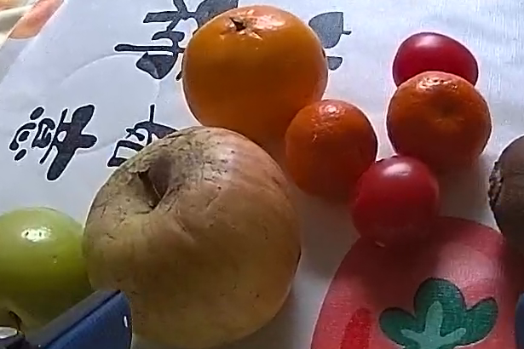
Q1. How far back from the lens is the orange at (435, 116)?
1: 37.0 cm
2: 22.7 cm
3: 99.0 cm
4: 60.5 cm
A1. 2

Q2. How broad is the orange at (435, 116)?
1: 8.2 cm
2: 3.9 cm
3: 1.8 cm
4: 0.9 cm
A2. 2

Q3. distance from camera to the green fruit at (23, 273)?
1: 11.7 cm
2: 33.2 cm
3: 7.0 cm
4: 19.7 cm
A3. 4

Q4. How far is the orange at (435, 116) from the green fruit at (23, 273)?
1: 24.2 cm
2: 15.6 cm
A4. 2

